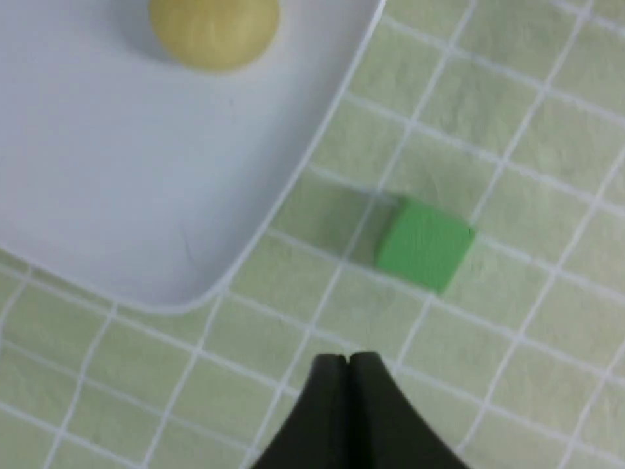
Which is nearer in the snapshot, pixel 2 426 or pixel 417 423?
pixel 417 423

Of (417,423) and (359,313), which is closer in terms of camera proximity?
(417,423)

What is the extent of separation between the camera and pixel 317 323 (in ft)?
1.004

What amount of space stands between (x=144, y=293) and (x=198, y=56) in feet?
0.382

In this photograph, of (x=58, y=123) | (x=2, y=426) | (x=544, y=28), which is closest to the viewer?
(x=544, y=28)

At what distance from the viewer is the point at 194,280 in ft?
0.957

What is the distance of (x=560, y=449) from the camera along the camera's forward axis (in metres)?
0.303

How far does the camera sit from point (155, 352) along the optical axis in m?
0.315

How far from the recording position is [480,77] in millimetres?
284

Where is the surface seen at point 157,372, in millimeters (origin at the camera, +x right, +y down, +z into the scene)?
(-83, 74, 317)

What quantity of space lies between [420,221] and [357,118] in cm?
6.5

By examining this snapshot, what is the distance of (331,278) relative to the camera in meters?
0.303

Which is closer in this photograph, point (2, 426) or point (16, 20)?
point (16, 20)

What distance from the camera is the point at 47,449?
32.8 cm

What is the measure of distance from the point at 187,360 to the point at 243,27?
0.560 ft

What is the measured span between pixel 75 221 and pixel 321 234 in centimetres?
12.6

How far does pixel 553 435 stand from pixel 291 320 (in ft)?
0.484

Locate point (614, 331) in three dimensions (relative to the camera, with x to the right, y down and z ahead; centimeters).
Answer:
(15.1, 4.9, 29.4)

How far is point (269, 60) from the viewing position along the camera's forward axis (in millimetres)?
287

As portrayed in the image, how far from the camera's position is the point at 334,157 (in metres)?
0.295

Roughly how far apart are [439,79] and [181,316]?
0.178 meters

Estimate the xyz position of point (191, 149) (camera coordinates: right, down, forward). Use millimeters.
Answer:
(-60, -42, 296)

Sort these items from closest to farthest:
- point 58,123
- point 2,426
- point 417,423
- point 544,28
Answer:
point 417,423 → point 544,28 → point 58,123 → point 2,426
